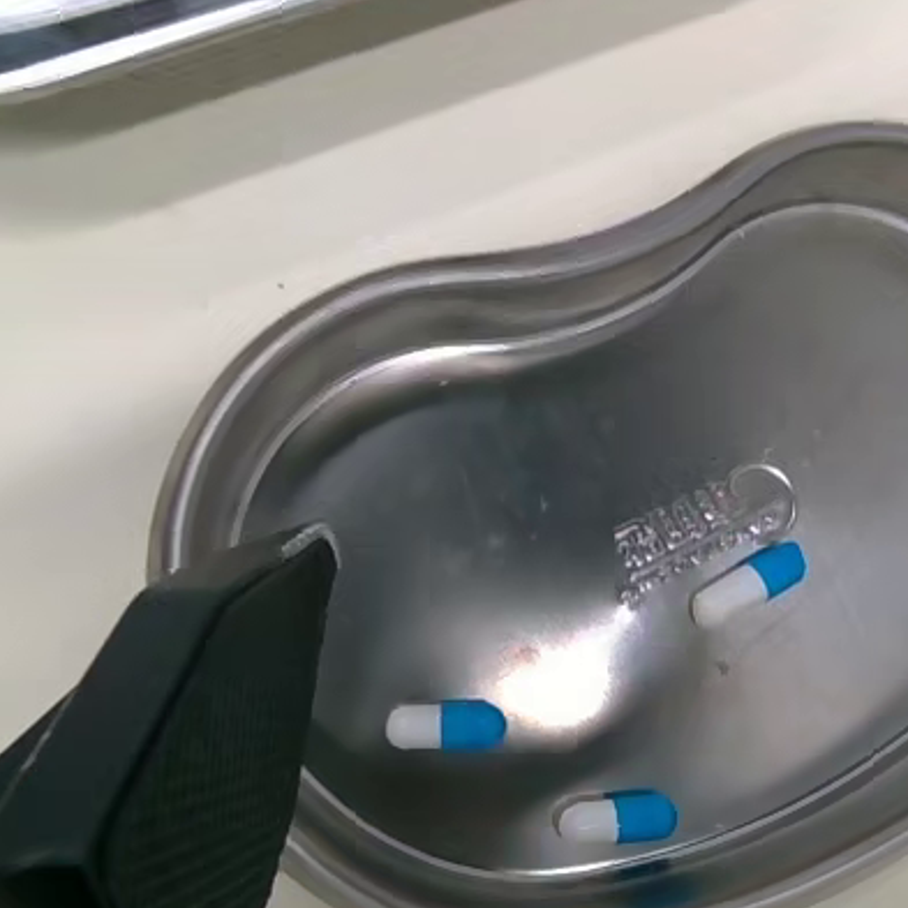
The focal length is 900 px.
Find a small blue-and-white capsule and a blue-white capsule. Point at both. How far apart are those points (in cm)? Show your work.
Small blue-and-white capsule: at (775, 569), depth ≈ 16.5 cm
Blue-white capsule: at (627, 816), depth ≈ 14.8 cm
Gap across the image ≈ 4.8 cm
Depth gap = 16.5 - 14.8 = 1.7 cm
Straight-line distance = √(gap across the image² + depth gap²) = √(4.8² + 1.7²) = 5.1 cm
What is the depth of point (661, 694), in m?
0.157
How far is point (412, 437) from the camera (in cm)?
15.3
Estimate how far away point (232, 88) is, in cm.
15.7
